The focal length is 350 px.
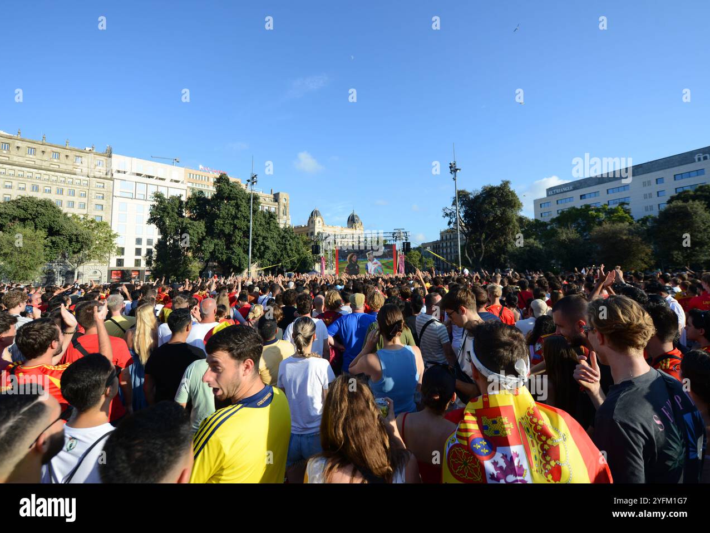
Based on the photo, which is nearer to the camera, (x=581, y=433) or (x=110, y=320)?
(x=581, y=433)

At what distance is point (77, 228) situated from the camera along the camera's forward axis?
1730 inches

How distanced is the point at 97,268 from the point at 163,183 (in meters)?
25.8

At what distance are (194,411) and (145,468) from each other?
192 centimetres

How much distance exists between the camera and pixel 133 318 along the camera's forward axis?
5.54 meters

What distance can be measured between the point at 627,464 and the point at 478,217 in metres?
40.1

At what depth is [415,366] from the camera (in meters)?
3.36

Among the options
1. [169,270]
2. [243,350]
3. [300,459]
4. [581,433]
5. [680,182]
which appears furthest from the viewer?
[680,182]

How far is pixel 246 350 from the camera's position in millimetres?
2346

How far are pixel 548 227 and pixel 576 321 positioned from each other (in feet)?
231

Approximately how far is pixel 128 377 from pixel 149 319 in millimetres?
739

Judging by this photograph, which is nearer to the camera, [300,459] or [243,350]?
[243,350]

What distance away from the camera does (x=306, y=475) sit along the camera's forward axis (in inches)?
67.3

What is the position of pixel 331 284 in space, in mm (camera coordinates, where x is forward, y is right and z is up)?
(13535, -889, -686)

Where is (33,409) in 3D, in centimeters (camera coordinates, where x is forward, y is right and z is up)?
(156, -143, -64)

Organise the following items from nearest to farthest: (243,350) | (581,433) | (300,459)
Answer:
(581,433) < (243,350) < (300,459)

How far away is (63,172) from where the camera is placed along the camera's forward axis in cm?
6371

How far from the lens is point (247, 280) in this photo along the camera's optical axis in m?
15.3

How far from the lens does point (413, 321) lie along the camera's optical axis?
5653 millimetres

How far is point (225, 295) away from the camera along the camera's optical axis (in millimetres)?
6199

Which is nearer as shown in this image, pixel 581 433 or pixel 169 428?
pixel 169 428

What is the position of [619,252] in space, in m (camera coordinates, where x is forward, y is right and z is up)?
(31.67, 23.59, 1.28)

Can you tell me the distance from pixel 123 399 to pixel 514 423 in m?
3.89
